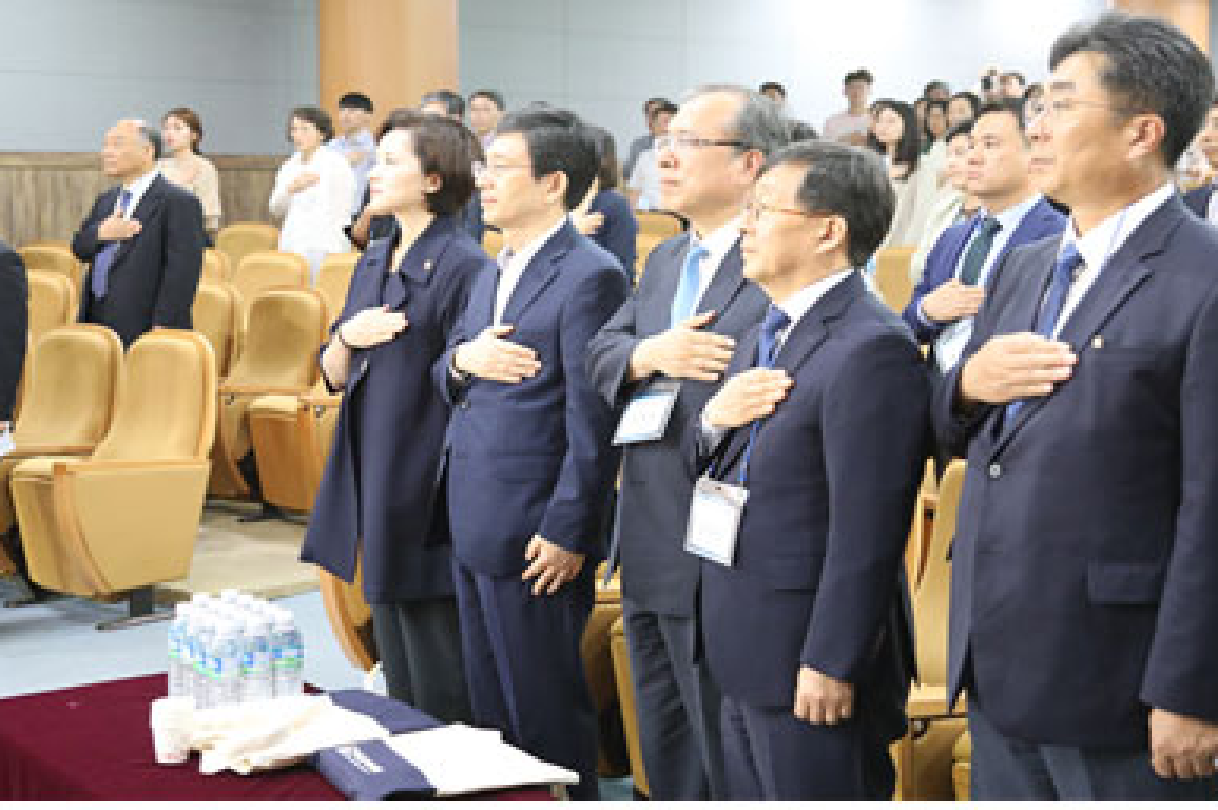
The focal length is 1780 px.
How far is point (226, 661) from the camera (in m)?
2.770
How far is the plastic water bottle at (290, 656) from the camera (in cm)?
283.8
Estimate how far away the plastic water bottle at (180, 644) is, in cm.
286.3
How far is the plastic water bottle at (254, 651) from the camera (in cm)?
279.5
